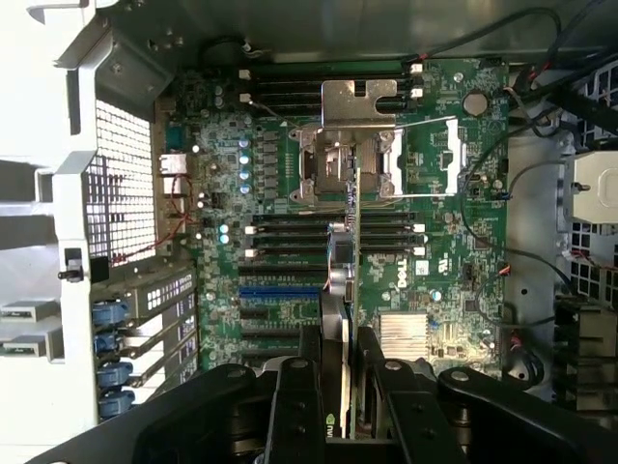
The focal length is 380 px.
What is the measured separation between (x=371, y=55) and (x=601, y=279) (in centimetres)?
26.3

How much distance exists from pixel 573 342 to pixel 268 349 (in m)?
0.25

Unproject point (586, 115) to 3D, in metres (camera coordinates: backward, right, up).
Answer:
(-0.308, 0.228, 0.099)

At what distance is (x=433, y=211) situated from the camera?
13.34 inches

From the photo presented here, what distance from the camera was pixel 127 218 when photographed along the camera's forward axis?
27.0 cm

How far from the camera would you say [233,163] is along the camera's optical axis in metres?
0.35

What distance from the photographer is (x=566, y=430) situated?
0.259 feet

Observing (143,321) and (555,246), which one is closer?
(143,321)

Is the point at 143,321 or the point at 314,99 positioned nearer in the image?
the point at 143,321

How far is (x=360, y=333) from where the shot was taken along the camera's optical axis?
14.6 centimetres

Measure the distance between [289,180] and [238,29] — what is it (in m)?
0.13

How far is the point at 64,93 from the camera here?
21.6cm

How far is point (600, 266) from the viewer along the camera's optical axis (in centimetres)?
29.9

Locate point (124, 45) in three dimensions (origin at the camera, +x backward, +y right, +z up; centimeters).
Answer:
(-22.5, -11.0, 11.4)

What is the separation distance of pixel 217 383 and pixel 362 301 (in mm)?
262

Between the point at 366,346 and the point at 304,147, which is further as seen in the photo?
the point at 304,147

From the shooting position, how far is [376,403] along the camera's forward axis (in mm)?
104

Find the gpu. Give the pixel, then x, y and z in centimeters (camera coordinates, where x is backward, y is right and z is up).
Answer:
[339,319], at (-14.2, 1.2, -3.1)

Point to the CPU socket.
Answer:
[348, 164]
